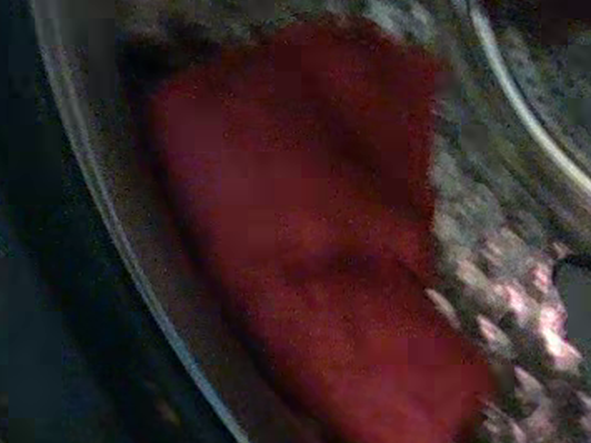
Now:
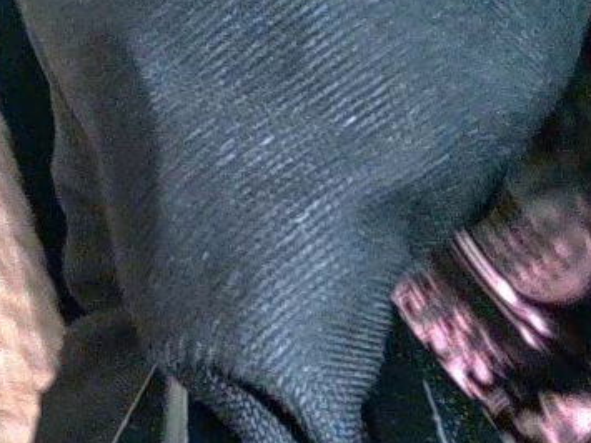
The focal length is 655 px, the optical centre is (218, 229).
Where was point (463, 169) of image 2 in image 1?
moved
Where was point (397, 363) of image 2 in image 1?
on the gripper
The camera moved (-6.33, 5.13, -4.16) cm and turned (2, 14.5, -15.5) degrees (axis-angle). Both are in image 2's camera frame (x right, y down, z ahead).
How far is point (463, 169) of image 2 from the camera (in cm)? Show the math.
Match in image 1: it moved, so can't triangulate
Estimated depth ~ 9.3 cm
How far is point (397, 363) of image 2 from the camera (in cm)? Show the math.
Match in image 1: it moves with the camera, so can't triangulate
Estimated depth ~ 8.7 cm
